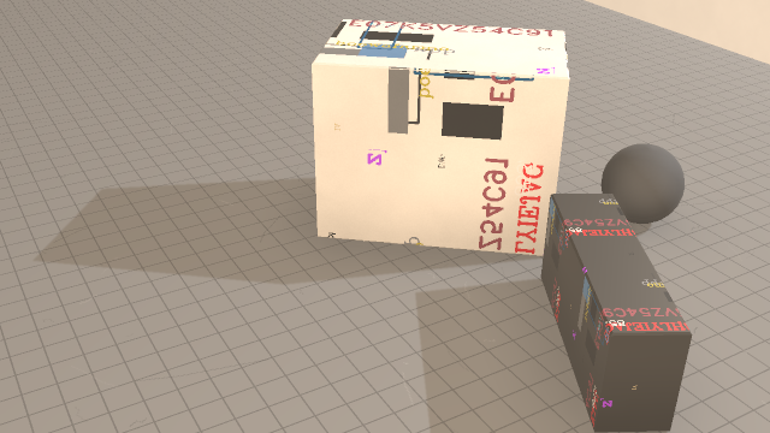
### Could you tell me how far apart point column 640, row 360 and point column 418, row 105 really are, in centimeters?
16 centimetres

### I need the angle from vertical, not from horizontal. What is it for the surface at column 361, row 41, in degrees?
90°

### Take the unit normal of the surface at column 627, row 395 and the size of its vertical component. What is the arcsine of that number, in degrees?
0°

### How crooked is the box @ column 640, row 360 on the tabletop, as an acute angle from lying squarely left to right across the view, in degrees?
88°

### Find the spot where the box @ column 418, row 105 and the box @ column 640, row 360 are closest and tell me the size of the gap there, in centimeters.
2 centimetres

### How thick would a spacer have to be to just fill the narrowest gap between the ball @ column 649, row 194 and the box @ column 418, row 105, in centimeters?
3 centimetres

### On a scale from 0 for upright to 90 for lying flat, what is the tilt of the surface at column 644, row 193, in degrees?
13°

